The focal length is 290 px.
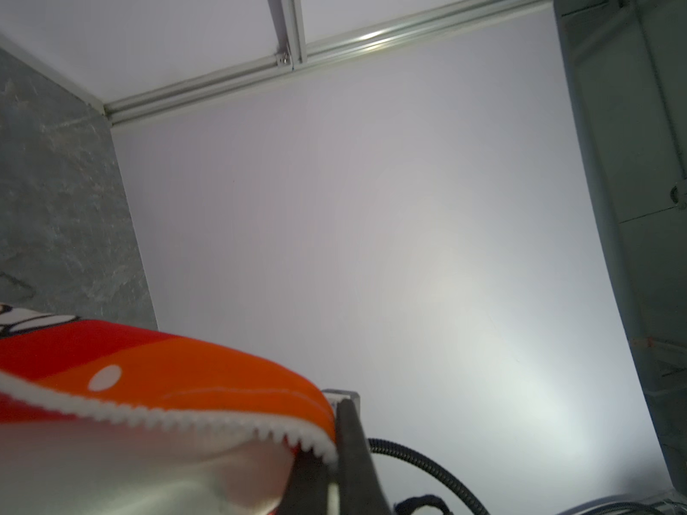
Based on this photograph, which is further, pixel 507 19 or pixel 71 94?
pixel 507 19

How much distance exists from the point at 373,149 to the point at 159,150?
0.445 m

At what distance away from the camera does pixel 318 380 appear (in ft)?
2.006

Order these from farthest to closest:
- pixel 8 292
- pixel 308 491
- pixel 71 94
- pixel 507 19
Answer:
1. pixel 507 19
2. pixel 71 94
3. pixel 8 292
4. pixel 308 491

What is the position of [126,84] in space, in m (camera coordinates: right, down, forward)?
(-0.410, -0.305, 0.517)

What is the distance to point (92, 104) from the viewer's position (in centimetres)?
49.6

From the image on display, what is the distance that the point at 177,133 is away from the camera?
1.896ft

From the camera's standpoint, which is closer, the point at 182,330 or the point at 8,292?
the point at 8,292

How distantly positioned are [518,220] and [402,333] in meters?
0.331

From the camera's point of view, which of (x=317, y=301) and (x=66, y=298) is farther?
(x=317, y=301)

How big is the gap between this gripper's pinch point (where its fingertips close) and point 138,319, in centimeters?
51.1

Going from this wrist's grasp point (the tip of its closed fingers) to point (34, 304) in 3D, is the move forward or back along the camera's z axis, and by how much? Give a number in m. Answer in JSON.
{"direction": "forward", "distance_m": 0.214}

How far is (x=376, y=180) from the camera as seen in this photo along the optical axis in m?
0.612

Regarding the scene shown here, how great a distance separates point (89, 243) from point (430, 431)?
2.308 ft

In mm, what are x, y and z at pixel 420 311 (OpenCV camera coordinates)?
(160, 106, 625)

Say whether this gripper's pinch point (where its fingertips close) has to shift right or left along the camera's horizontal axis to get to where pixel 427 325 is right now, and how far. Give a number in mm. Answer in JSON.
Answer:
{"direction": "right", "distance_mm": 182}

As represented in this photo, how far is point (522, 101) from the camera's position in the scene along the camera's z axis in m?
0.631

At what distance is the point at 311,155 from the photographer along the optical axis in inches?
23.66

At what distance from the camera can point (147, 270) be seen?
0.562 m

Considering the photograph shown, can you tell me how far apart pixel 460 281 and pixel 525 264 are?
14.3 cm

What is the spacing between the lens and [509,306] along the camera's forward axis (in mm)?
639

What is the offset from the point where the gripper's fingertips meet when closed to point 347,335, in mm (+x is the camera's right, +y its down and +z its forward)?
(14, 104, 519)

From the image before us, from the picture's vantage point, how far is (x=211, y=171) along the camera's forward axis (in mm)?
584

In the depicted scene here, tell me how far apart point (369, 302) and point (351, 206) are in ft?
0.633

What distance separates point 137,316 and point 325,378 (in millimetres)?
371

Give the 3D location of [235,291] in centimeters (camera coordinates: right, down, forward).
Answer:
(-22.6, 6.6, 59.1)

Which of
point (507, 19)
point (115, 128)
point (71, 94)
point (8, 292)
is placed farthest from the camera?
point (507, 19)
